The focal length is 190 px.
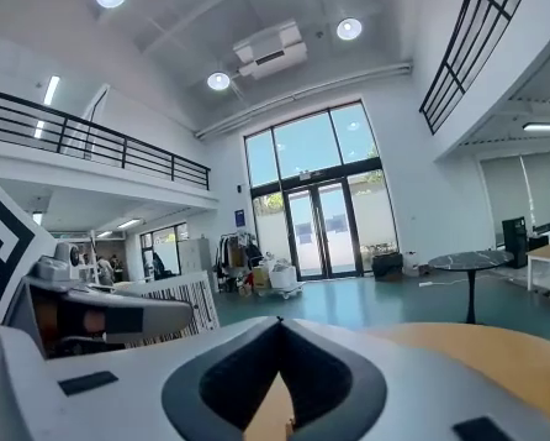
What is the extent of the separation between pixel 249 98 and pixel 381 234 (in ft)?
16.465

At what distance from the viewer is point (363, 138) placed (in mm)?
4133

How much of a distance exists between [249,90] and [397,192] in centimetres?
471.0

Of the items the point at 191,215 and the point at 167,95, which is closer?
the point at 167,95

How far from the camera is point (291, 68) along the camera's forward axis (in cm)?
420.0

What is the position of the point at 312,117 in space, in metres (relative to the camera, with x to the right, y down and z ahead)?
(1.004, -2.798, 4.677)

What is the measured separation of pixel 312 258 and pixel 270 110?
164.44 inches

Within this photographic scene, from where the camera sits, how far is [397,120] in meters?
3.596

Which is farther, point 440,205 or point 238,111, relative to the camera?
point 238,111

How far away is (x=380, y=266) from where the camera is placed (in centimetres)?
345.1

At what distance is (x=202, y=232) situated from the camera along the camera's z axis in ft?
17.982

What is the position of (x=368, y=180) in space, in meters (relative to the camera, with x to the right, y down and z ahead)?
(2.192, -0.953, 4.075)

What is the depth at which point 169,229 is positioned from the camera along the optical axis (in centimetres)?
636.5

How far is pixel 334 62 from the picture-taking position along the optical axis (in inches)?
153.52

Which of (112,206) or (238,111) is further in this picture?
(238,111)

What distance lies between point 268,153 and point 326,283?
373.6cm

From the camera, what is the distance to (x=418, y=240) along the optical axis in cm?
334.1

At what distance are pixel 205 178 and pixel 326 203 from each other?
358.7cm

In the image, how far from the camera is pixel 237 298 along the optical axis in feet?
13.242

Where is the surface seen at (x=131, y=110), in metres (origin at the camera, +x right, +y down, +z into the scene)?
(-3.371, -2.609, 3.426)

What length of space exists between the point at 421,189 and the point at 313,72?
391.8 centimetres
